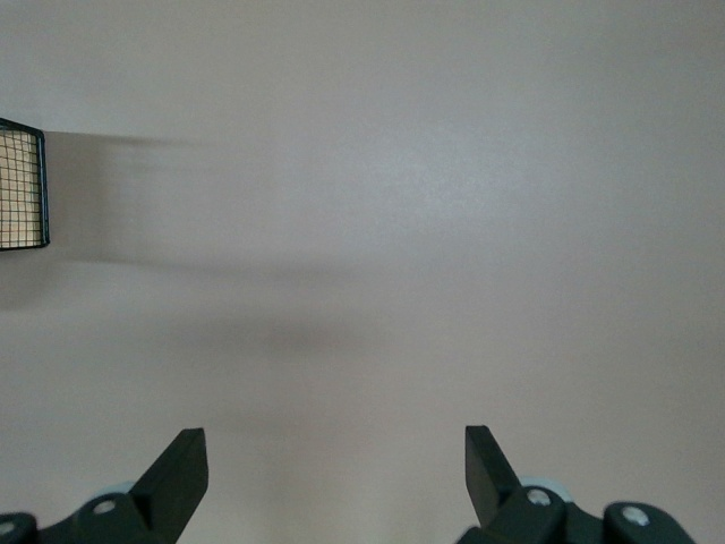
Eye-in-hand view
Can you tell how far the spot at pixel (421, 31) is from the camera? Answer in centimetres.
57.5
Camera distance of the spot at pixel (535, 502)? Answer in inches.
4.0
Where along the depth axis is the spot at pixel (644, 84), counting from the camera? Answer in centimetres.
58.1
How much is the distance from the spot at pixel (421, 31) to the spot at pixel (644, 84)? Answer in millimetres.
306
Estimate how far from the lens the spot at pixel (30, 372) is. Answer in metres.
0.635
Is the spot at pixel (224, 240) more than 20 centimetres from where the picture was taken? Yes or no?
yes
